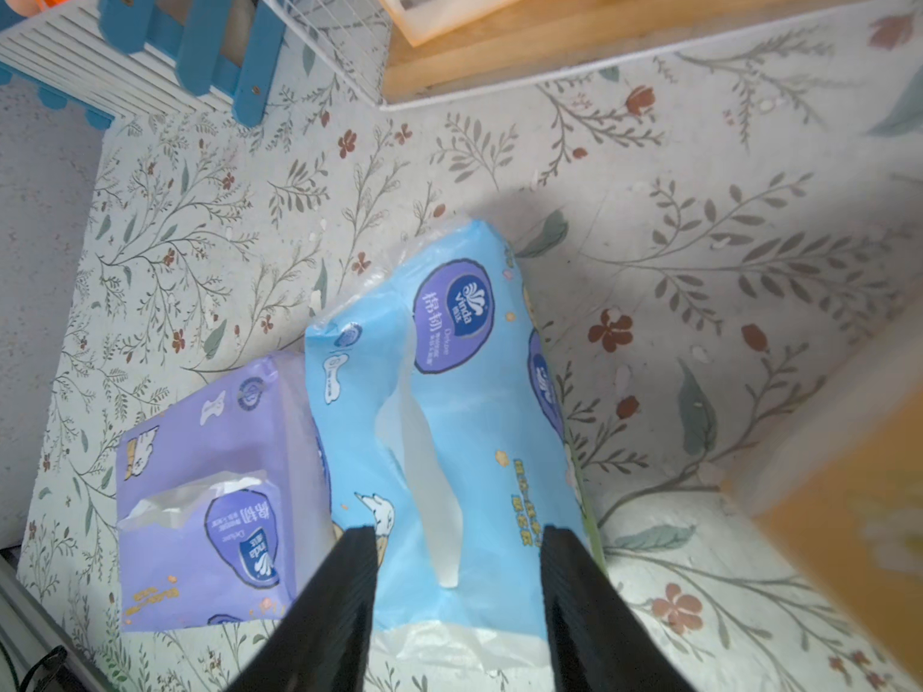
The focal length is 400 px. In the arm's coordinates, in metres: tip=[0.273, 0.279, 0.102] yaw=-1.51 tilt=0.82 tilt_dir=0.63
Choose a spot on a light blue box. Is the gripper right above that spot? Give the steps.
Light blue box: pixel (446, 408)
Where the gripper would land: (523, 516)
Offset right in the picture ≈ -0.028 m
Offset up in the picture ≈ 0.032 m
Picture right, in the arm's axes = (cos(yaw), sin(yaw)) = (cos(-1.51), sin(-1.51)) = (0.061, -0.998)
Picture up, in the arm's axes = (-sin(yaw), cos(yaw)) = (0.998, 0.061)
Move = offset right * picture right + offset up * picture up = -0.028 * (0.061, -0.998) + 0.032 * (0.998, 0.061) = (0.030, 0.030) m
Target = tip + move = (0.273, 0.279) + (0.030, 0.030) = (0.303, 0.309) m
Distance to move = sqrt(0.030^2 + 0.030^2) = 0.042 m
Lined up (within 0.02 m)? 0.042 >= 0.02, so no
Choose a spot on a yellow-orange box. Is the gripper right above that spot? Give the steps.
Yellow-orange box: pixel (917, 500)
Where the gripper would land: (523, 516)
Offset right in the picture ≈ 0.088 m
Offset up in the picture ≈ 0.015 m
Picture right, in the arm's axes = (cos(yaw), sin(yaw)) = (cos(-1.51), sin(-1.51)) = (0.061, -0.998)
Picture up, in the arm's axes = (-sin(yaw), cos(yaw)) = (0.998, 0.061)
Move = offset right * picture right + offset up * picture up = 0.088 * (0.061, -0.998) + 0.015 * (0.998, 0.061) = (0.020, -0.087) m
Target = tip + move = (0.273, 0.279) + (0.020, -0.087) = (0.293, 0.192) m
Distance to move = sqrt(0.020^2 + (-0.087)^2) = 0.089 m
Lined up (within 0.02 m)? 0.089 >= 0.02, so no
